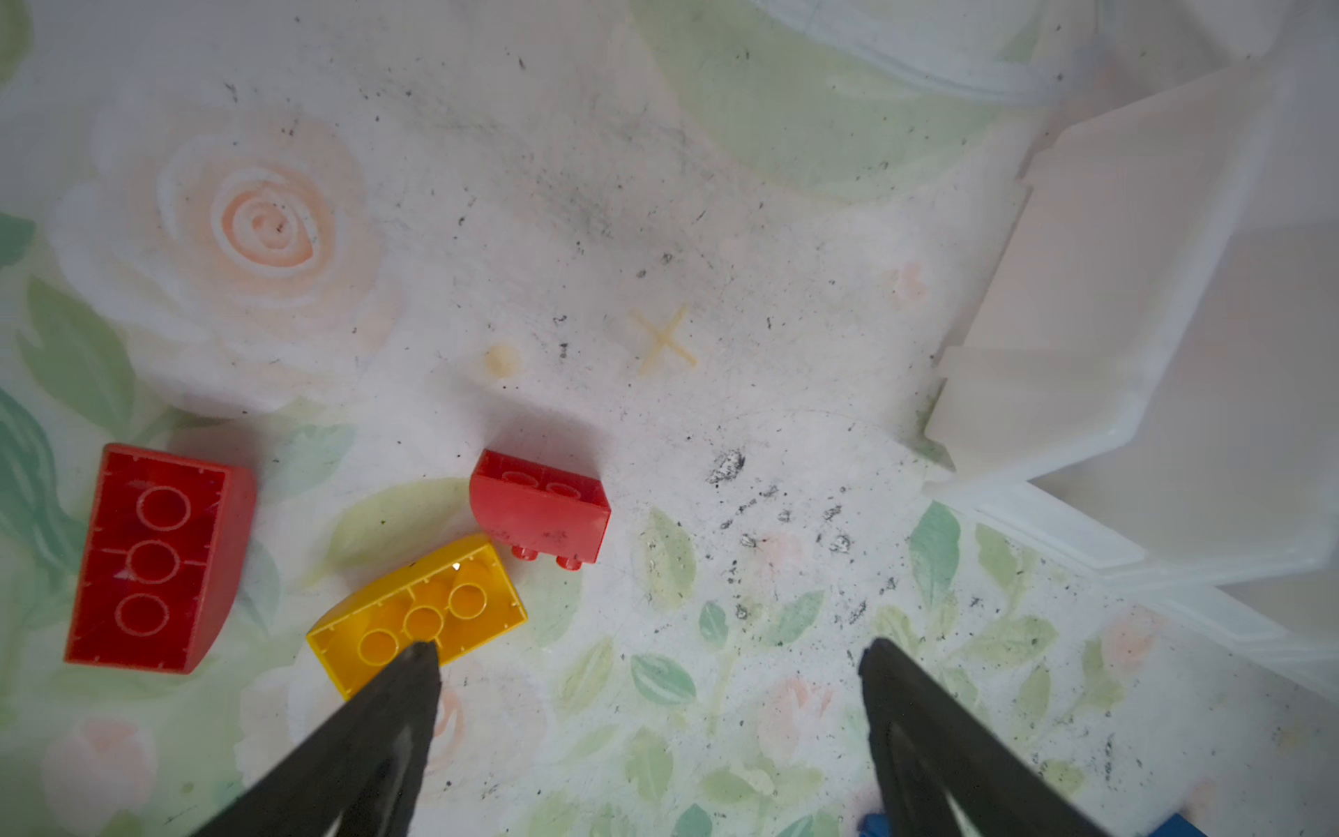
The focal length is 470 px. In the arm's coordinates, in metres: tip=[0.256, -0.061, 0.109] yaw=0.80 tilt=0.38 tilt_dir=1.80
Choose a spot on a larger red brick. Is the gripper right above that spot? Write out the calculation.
Larger red brick: pixel (160, 558)
Where the gripper would land: (613, 531)
Offset right in the picture ≈ -0.138 m
Offset up in the picture ≈ 0.001 m
Picture right, in the arm's axes = (cos(yaw), sin(yaw)) = (cos(0.80), sin(0.80)) = (0.697, 0.717)
Picture up, in the arm's axes = (-sin(yaw), cos(yaw)) = (-0.717, 0.697)
Move = offset right · picture right + offset up · picture up = -0.138 · (0.697, 0.717) + 0.001 · (-0.717, 0.697) = (-0.097, -0.098) m
New position = tip + move = (0.256, -0.061) + (-0.097, -0.098) = (0.159, -0.159) m
Length of the move = √((-0.097)² + (-0.098)²) = 0.138 m
Lined up (within 0.02 m)? 0.138 ≥ 0.02, so no
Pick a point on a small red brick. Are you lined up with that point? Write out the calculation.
Small red brick: pixel (540, 508)
Where the gripper would land: (613, 531)
Offset right in the picture ≈ -0.025 m
Offset up in the picture ≈ 0.010 m
Picture right, in the arm's axes = (cos(yaw), sin(yaw)) = (cos(0.80), sin(0.80)) = (0.697, 0.717)
Picture up, in the arm's axes = (-sin(yaw), cos(yaw)) = (-0.717, 0.697)
Move = offset right · picture right + offset up · picture up = -0.025 · (0.697, 0.717) + 0.010 · (-0.717, 0.697) = (-0.025, -0.011) m
New position = tip + move = (0.256, -0.061) + (-0.025, -0.011) = (0.231, -0.072) m
Length of the move = √((-0.025)² + (-0.011)²) = 0.027 m
Lined up (within 0.02 m)? 0.027 ≥ 0.02, so no
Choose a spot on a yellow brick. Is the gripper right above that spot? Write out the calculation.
Yellow brick: pixel (417, 615)
Where the gripper would land: (613, 531)
Offset right in the picture ≈ -0.068 m
Offset up in the picture ≈ -0.027 m
Picture right, in the arm's axes = (cos(yaw), sin(yaw)) = (cos(0.80), sin(0.80)) = (0.697, 0.717)
Picture up, in the arm's axes = (-sin(yaw), cos(yaw)) = (-0.717, 0.697)
Move = offset right · picture right + offset up · picture up = -0.068 · (0.697, 0.717) + (-0.027) · (-0.717, 0.697) = (-0.028, -0.068) m
New position = tip + move = (0.256, -0.061) + (-0.028, -0.068) = (0.228, -0.129) m
Length of the move = √((-0.028)² + (-0.068)²) = 0.074 m
Lined up (within 0.02 m)? 0.074 ≥ 0.02, so no
